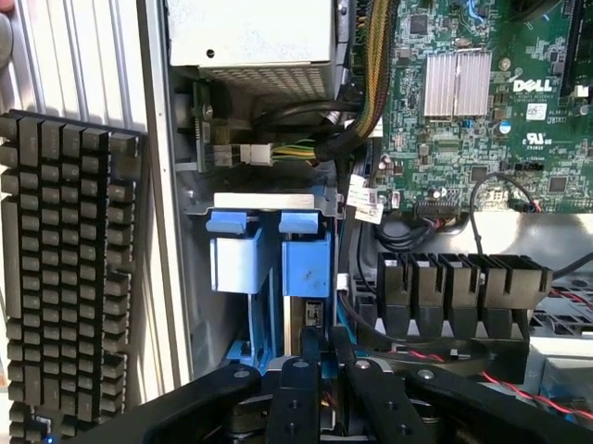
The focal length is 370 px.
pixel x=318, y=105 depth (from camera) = 202 mm.
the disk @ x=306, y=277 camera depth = 167 mm.
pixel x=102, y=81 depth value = 317 mm.
